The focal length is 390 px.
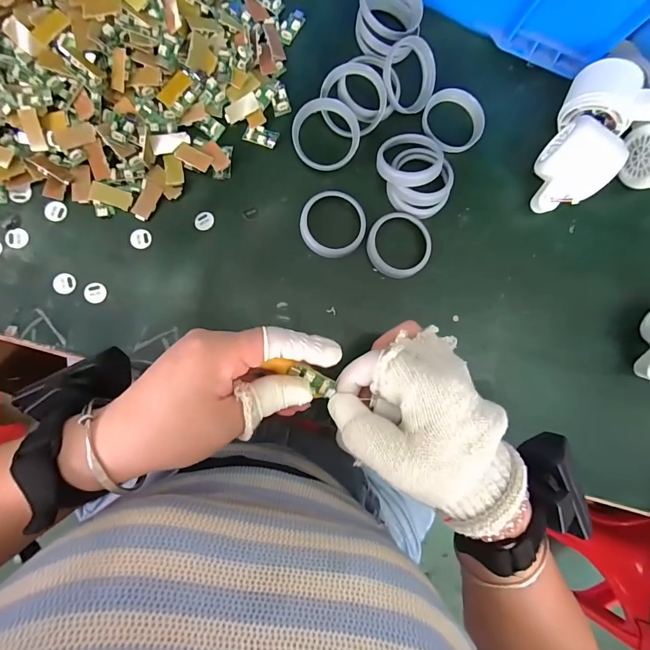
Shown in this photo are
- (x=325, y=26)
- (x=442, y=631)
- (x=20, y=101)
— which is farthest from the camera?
(x=325, y=26)

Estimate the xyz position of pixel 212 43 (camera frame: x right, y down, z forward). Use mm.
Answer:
(-99, -247, 340)

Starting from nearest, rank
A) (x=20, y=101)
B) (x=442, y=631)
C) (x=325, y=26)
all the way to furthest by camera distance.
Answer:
(x=442, y=631) < (x=20, y=101) < (x=325, y=26)

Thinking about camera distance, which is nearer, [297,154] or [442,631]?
[442,631]

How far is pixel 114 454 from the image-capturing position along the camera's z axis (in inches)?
8.14

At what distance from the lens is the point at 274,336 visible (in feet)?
0.75

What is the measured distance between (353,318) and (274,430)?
18.1cm

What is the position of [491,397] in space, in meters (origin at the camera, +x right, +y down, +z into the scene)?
(0.152, 0.066, 0.353)

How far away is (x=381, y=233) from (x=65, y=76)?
0.29 metres

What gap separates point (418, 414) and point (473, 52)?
1.228 feet

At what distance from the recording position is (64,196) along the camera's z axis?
0.32m

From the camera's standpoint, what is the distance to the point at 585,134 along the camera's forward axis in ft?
1.11

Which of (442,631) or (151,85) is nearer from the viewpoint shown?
(442,631)

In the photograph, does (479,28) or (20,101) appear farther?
(479,28)

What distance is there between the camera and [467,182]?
0.38m

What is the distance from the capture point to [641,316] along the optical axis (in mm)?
382

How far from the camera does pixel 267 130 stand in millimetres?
344

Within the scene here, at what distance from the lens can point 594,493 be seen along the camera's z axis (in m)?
0.36

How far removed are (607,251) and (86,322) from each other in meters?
0.49

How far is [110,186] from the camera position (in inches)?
12.80

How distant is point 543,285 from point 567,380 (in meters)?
0.09

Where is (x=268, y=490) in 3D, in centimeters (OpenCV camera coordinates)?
(-5.2, 15.1, 35.3)

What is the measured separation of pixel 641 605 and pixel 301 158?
102.0 centimetres
